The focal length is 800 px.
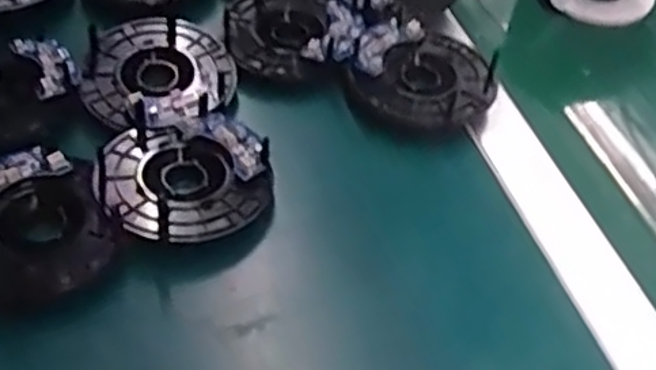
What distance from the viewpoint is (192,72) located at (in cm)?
53.6

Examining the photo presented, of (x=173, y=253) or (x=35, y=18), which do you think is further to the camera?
(x=35, y=18)

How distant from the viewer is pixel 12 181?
0.46 metres

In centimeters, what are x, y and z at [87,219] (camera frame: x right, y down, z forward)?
(-13.5, 1.9, 45.0)

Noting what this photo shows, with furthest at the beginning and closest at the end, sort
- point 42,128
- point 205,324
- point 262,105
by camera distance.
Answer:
point 262,105
point 42,128
point 205,324

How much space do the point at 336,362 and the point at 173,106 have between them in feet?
0.64

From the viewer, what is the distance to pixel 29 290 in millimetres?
425

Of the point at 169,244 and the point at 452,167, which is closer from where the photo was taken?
the point at 169,244

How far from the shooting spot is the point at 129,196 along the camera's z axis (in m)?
0.47

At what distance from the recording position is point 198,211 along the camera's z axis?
459 millimetres

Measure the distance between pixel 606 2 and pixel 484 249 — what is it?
0.30 m

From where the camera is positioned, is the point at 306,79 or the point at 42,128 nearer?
the point at 42,128

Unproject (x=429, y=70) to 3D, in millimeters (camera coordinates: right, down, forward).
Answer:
(71, -80, 564)

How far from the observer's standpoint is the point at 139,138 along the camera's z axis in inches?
19.56

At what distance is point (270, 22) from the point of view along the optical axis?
59.0 cm

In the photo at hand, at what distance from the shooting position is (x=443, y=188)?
501 millimetres

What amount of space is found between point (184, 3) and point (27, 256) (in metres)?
0.25

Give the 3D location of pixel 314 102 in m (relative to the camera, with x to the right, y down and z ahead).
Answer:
(-0.009, -0.056, 0.547)

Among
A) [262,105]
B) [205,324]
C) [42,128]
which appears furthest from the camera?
[262,105]

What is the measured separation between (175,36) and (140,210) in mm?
160

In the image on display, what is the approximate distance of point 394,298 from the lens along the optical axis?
46.0 cm

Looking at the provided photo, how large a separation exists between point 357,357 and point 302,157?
0.467ft

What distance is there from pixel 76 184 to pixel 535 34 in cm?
38.0
